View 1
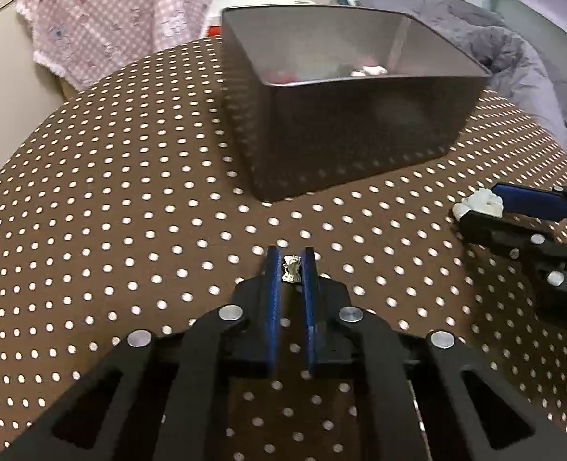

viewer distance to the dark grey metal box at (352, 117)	11.2 centimeters.
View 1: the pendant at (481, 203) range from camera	14.2 centimeters.
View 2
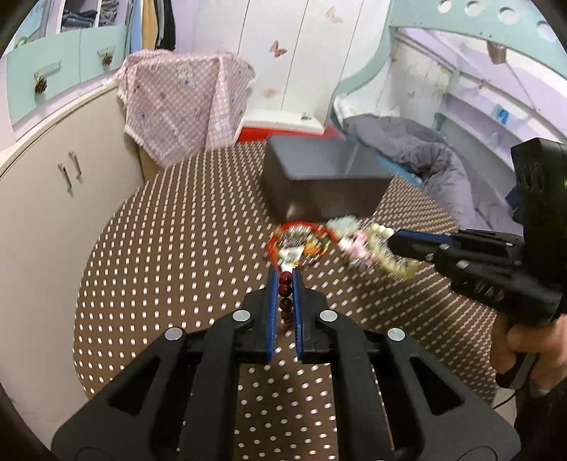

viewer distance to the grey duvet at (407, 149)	107.8 centimeters.
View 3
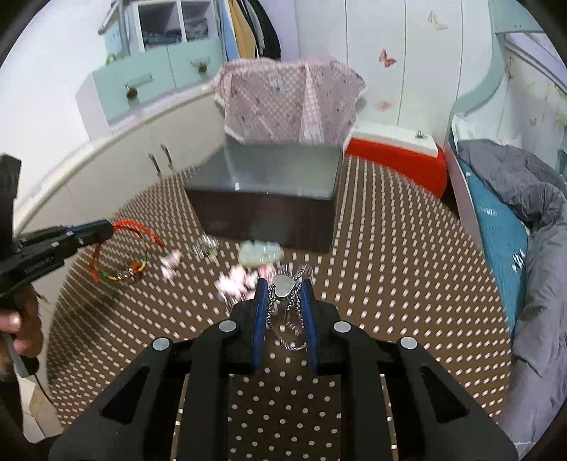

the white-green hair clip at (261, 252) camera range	20.4 centimeters.
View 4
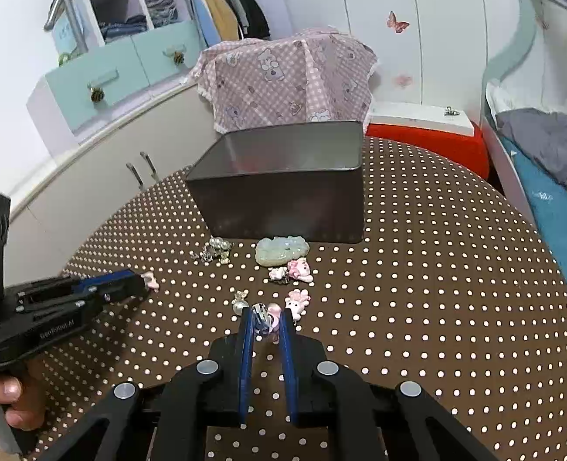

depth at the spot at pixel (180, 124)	91.4 centimeters.
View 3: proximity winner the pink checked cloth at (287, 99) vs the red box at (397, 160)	The pink checked cloth.
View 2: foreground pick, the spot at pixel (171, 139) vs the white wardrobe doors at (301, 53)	The spot at pixel (171, 139).
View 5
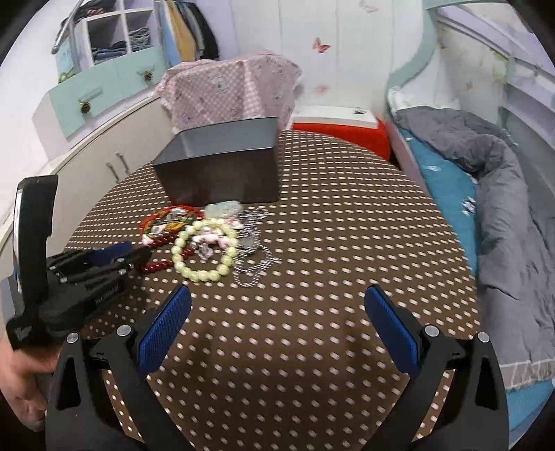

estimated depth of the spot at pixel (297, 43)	109.0 centimeters.
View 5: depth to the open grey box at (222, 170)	21.0 centimeters.
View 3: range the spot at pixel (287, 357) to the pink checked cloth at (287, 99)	94.4 centimeters.
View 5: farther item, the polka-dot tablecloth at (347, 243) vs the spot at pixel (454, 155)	The spot at pixel (454, 155).
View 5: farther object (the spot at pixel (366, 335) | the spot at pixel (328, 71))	The spot at pixel (328, 71).
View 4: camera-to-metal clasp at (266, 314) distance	12.6 centimeters.
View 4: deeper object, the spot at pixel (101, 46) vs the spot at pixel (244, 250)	The spot at pixel (101, 46).
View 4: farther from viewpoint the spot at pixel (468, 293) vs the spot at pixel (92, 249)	The spot at pixel (92, 249).
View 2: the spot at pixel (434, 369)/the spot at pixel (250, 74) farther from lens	The spot at pixel (250, 74).
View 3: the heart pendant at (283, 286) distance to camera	13.1 centimeters.
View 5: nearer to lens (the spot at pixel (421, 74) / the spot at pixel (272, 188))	The spot at pixel (272, 188).
